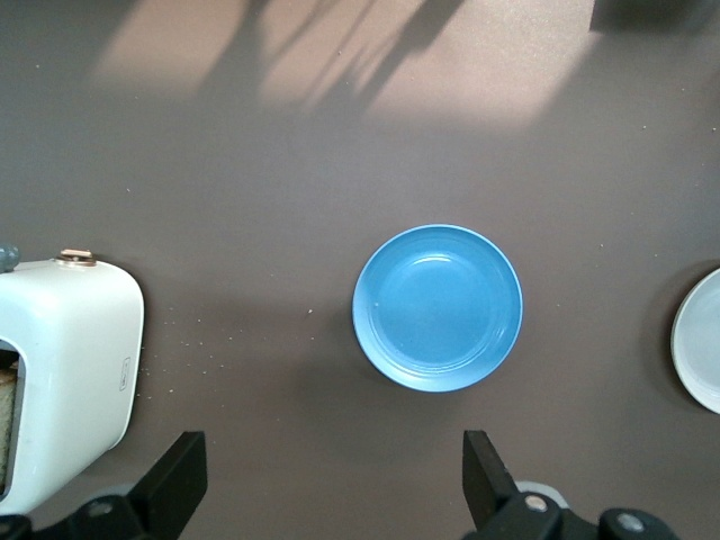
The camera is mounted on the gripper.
If the blue plate located at 439,297 stays put, which way does the white toaster go to reach it, right or left?

Right

Does the blue plate located at 439,297 measure under 4.9 in across? Answer yes or no.

No

